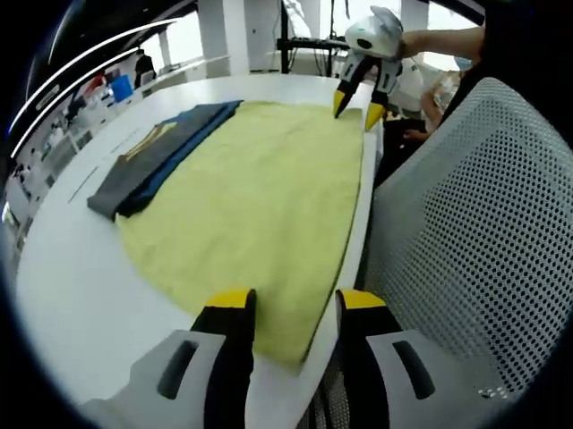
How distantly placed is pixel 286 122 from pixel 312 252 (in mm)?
217

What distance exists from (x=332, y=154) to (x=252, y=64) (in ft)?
17.722

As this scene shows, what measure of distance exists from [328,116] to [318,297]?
28.1 cm

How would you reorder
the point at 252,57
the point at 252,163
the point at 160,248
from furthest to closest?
the point at 252,57
the point at 252,163
the point at 160,248

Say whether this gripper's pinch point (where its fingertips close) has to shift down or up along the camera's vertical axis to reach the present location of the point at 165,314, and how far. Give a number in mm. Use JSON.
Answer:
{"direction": "down", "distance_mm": 31}

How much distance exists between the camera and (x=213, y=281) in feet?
0.416

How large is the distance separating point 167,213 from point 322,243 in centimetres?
15.7

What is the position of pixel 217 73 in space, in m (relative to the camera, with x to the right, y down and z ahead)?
(-1.711, -3.033, 3.155)

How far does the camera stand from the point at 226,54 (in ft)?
9.407

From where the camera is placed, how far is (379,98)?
222 mm

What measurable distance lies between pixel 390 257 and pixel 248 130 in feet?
0.836

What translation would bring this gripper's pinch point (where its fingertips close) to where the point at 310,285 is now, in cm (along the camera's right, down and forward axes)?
(1.4, 0.3, 0.3)

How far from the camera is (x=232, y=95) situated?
41.0 cm

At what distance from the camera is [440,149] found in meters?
0.115

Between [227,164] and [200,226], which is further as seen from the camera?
[227,164]

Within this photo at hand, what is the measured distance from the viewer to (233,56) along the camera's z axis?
297.6 cm

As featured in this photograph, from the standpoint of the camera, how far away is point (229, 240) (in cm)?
15.0

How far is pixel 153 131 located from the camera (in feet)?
0.990

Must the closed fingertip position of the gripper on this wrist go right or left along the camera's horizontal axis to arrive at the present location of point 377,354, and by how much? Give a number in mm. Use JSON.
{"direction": "right", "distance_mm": 32}

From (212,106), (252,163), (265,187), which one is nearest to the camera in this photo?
(265,187)

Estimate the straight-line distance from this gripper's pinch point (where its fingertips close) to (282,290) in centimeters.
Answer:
0.8

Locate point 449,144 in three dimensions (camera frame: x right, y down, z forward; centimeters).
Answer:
(12.2, -5.2, 10.5)

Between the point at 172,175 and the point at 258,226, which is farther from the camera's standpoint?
the point at 172,175

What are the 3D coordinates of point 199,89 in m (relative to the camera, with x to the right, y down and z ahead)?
(-0.339, -0.431, 0.516)

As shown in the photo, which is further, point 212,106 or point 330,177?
point 212,106

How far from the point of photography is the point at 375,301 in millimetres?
87

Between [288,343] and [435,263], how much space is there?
10.7 cm
